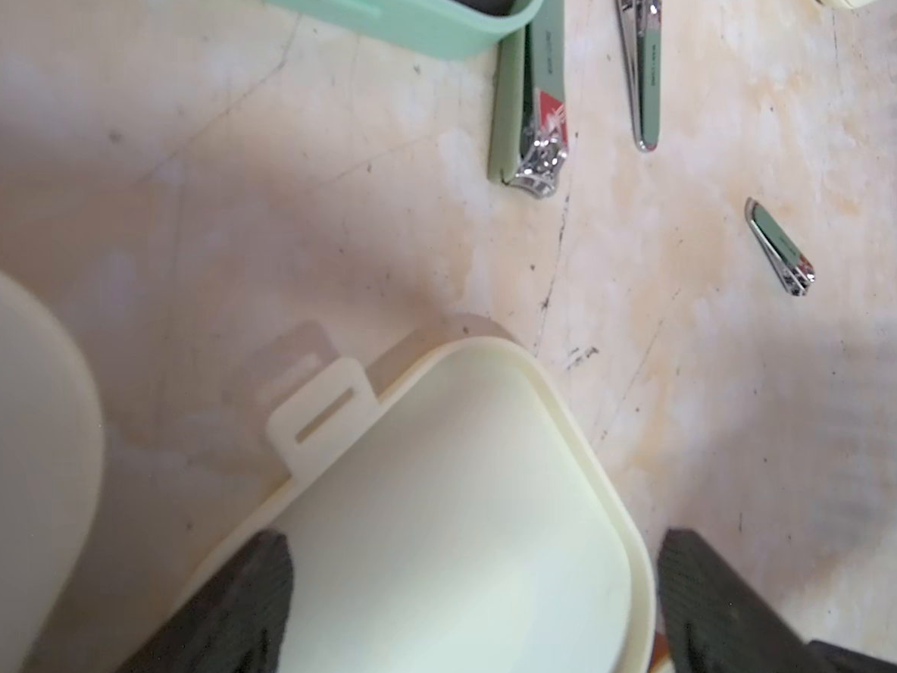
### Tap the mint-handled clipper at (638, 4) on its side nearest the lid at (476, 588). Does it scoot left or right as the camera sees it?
right

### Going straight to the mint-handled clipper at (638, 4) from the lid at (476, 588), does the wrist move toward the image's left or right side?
right

